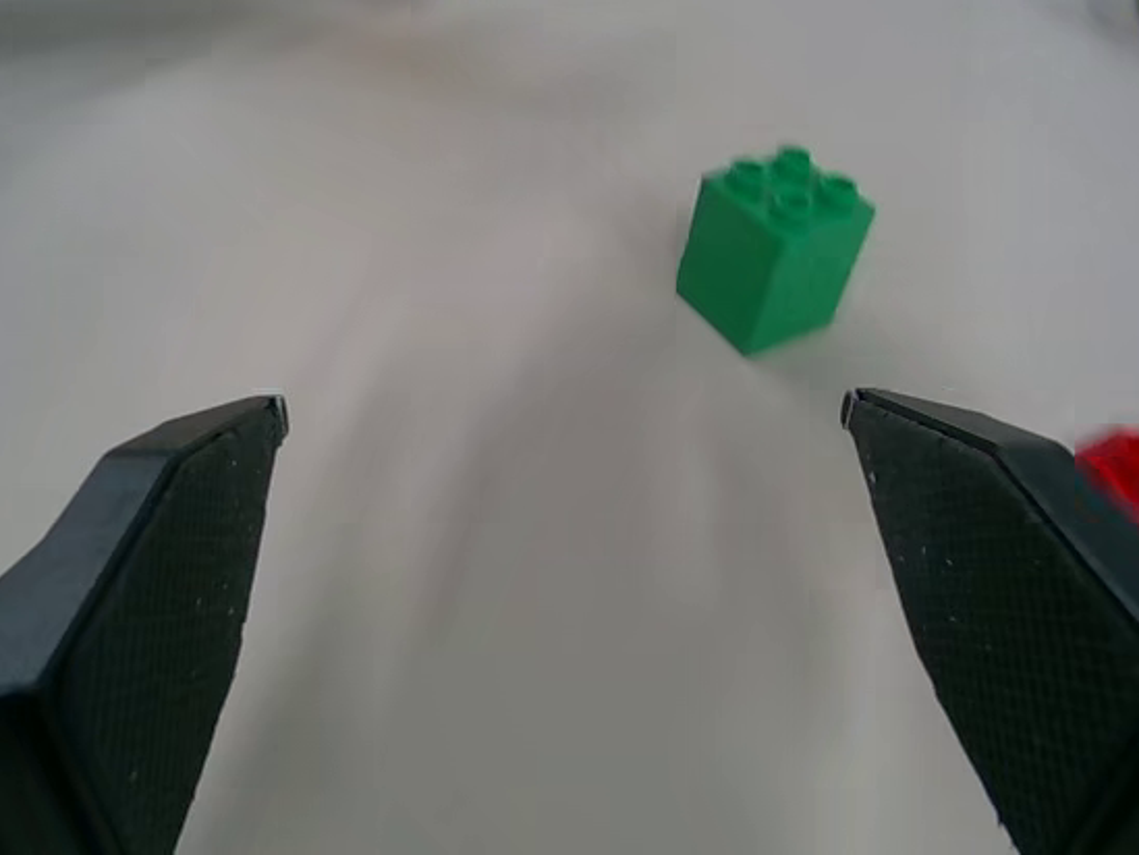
[request] how wide is the green cube, more than 2.3 inches? Yes or no?
[reply] no
